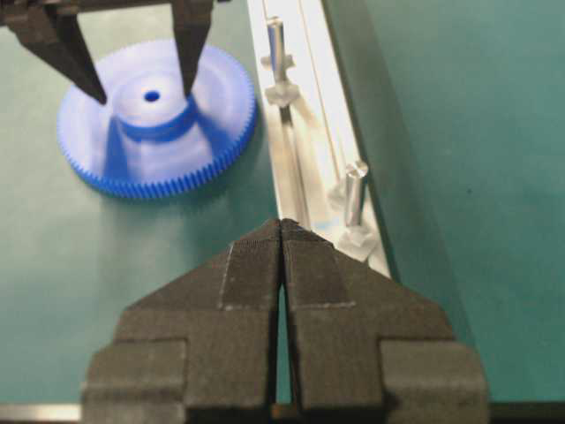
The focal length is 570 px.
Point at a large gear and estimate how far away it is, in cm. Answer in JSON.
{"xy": [155, 143], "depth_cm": 39.4}
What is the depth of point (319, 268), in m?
0.113
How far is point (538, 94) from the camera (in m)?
0.415
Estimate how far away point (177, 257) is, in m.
0.368
